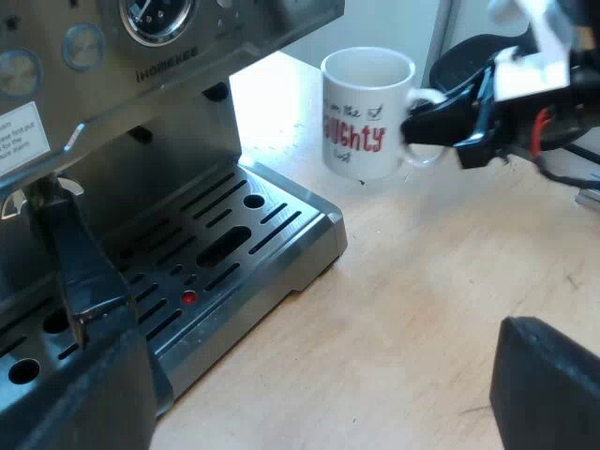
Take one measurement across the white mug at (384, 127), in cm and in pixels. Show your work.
Actual size ≈ 11.5 cm
Opposite edges: (383, 49), (385, 177)
Size in the image = √((385 - 383)² + (177 - 49)²) = 128 px
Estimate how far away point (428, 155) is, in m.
0.539
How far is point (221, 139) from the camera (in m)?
0.509
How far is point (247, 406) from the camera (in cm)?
42.0
